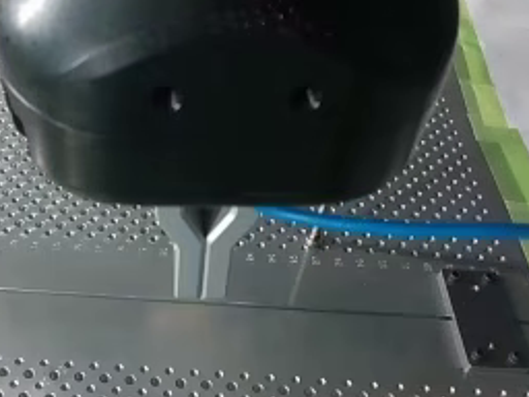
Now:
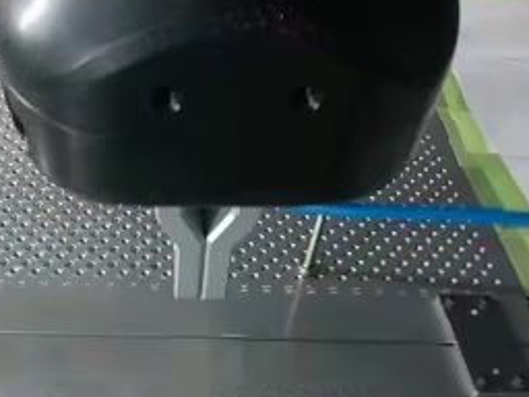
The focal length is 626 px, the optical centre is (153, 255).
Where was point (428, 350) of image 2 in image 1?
[426, 323]
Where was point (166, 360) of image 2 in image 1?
[169, 323]
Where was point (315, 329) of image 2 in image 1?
[315, 299]
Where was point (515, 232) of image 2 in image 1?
[525, 205]
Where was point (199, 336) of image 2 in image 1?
[202, 301]
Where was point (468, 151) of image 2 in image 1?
[485, 126]
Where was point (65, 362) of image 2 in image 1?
[72, 321]
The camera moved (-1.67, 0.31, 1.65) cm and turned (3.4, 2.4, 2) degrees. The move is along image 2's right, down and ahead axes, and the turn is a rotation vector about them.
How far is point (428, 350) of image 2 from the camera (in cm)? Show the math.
Same point in image 1: (426, 323)
Lens distortion: small
With the camera's turn undone = (426, 323) rotated by (-3.4, -2.4, -2) degrees = (400, 350)
Parallax in x = 400 - 428 = -28 px
Pixels from centre = 400 - 153 = 247 px
Depth = (focal length × move right - pixels from centre × move ahead) / parallax = (626 × (-1.67) - 247 × 1.65) / (-28) = (-1045.42 - 407.55) / (-28) = -1452.97 / (-28) = 51.9 cm
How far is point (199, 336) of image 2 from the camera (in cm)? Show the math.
Same point in image 1: (202, 301)
Lens distortion: small
With the camera's turn undone = (202, 301) rotated by (-3.4, -2.4, -2) degrees = (178, 337)
Parallax in x = 178 - 199 = -21 px
Pixels from centre = 178 - 153 = 25 px
Depth = (focal length × move right - pixels from centre × move ahead) / parallax = (626 × (-1.67) - 25 × 1.65) / (-21) = (-1045.42 - 41.25) / (-21) = -1086.67 / (-21) = 51.7 cm
